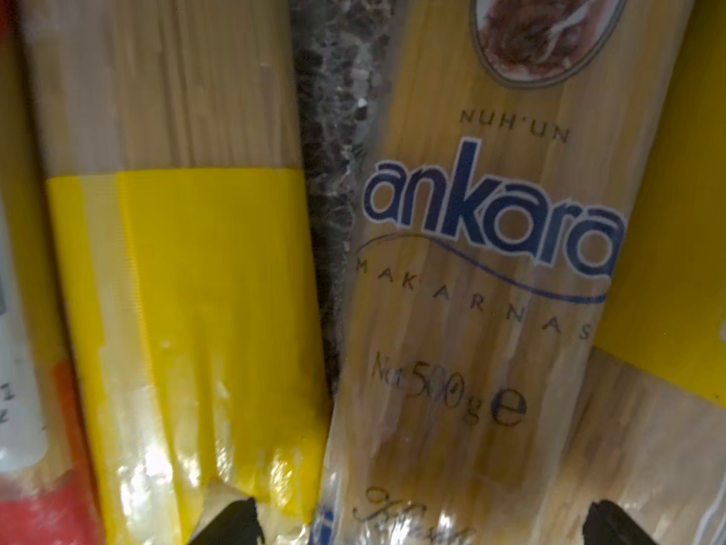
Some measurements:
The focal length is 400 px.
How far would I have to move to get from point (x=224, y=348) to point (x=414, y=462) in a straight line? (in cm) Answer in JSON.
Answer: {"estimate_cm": 6.3}
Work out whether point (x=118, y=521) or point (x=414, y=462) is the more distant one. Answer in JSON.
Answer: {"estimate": "point (x=118, y=521)"}
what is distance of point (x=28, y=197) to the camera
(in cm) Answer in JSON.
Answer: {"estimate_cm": 12.0}
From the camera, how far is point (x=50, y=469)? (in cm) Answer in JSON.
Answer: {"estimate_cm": 12.1}
